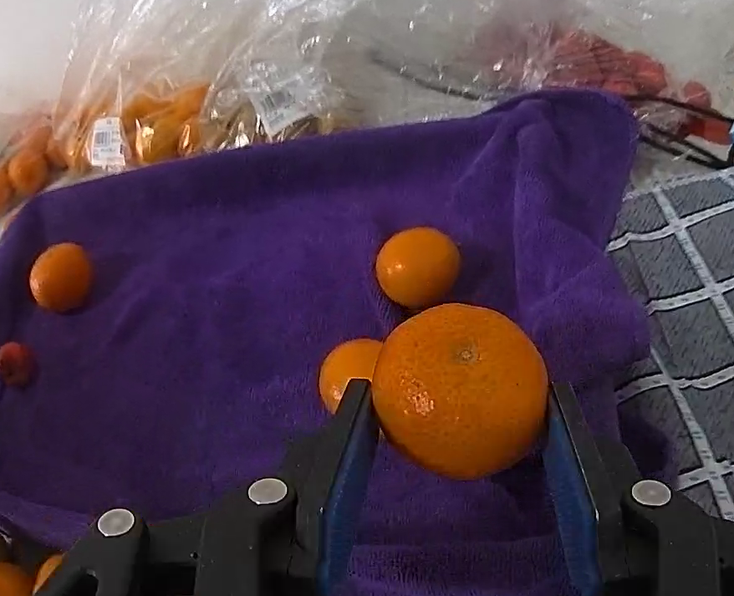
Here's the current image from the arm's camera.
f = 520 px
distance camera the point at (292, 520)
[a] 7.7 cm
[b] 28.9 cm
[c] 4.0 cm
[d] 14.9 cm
[a] 7.7 cm
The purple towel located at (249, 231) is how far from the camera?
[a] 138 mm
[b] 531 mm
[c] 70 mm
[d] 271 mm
[d] 271 mm
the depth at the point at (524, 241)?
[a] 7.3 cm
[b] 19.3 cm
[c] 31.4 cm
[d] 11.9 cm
[b] 19.3 cm
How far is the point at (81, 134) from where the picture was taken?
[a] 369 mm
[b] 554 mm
[a] 369 mm
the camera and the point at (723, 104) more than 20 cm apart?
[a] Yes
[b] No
[a] Yes
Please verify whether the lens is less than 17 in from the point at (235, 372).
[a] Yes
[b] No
[a] Yes
